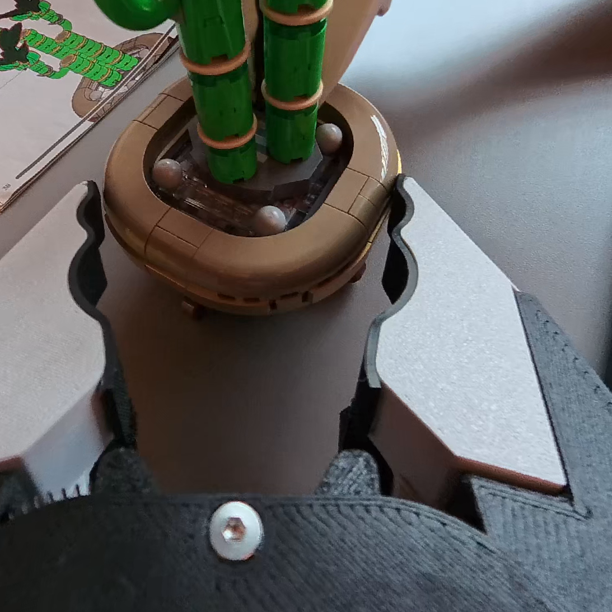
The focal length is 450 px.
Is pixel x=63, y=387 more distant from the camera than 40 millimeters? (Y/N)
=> Y
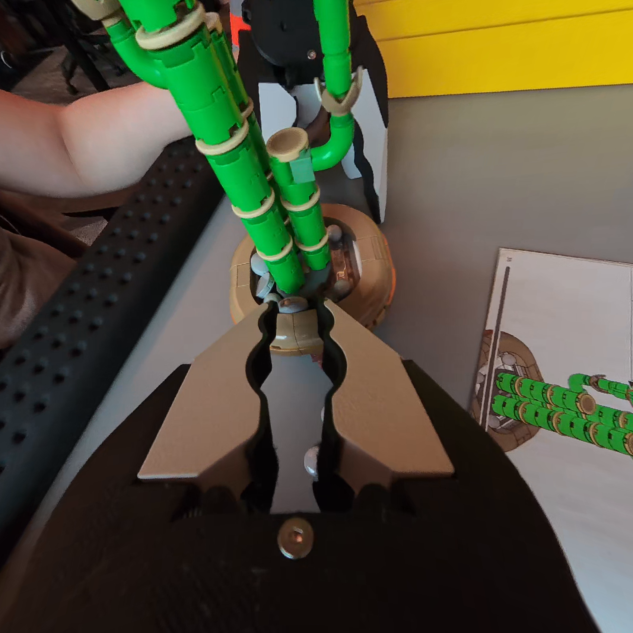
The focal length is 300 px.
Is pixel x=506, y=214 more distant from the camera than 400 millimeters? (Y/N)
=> N
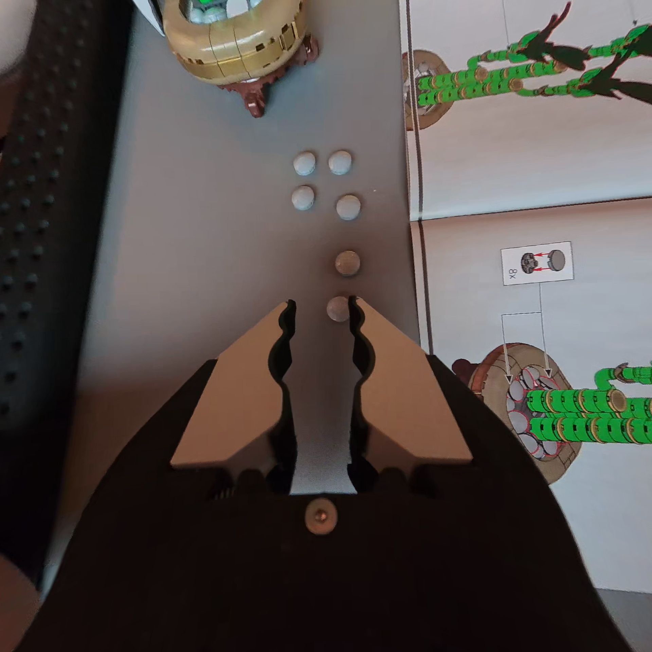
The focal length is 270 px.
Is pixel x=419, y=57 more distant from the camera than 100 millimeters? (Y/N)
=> Y
